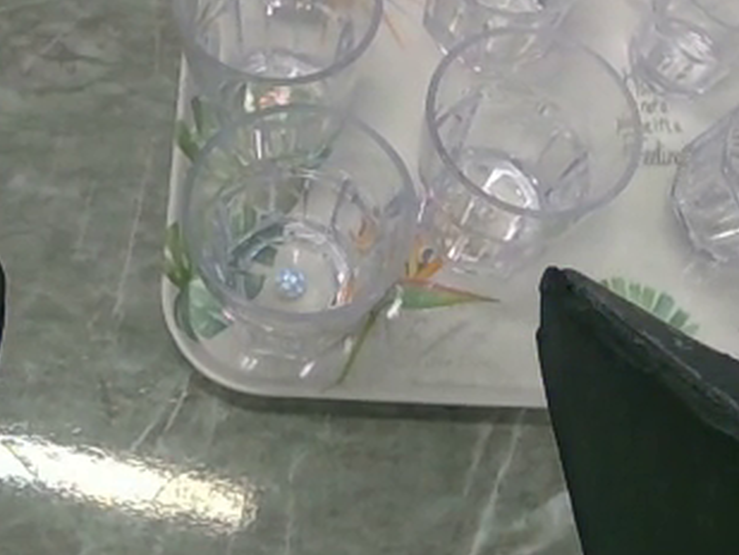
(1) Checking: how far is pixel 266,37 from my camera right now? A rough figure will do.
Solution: The depth is 45 cm.
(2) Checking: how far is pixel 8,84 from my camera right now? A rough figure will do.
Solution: The depth is 43 cm.
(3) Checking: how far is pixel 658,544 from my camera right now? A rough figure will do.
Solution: The depth is 10 cm.
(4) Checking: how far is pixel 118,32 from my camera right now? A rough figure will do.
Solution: The depth is 45 cm.
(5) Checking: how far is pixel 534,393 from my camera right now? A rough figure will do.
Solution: The depth is 41 cm.
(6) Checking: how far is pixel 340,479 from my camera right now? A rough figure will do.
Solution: The depth is 39 cm.
